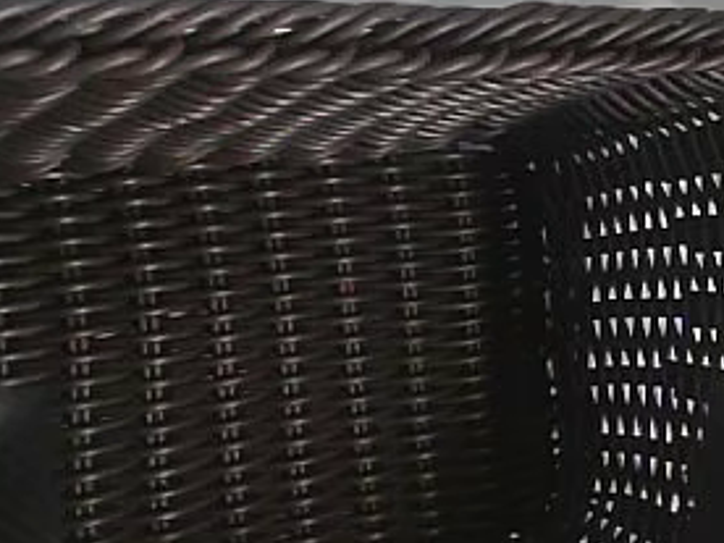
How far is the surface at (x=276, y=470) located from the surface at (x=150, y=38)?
0.162 meters.
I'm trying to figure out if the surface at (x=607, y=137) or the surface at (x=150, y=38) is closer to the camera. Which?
The surface at (x=150, y=38).
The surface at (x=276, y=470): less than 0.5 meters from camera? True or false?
True.
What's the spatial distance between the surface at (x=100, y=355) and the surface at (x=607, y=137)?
0.154 meters.
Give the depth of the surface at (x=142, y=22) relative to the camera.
0.241 meters.
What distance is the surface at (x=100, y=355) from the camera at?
0.343 meters.
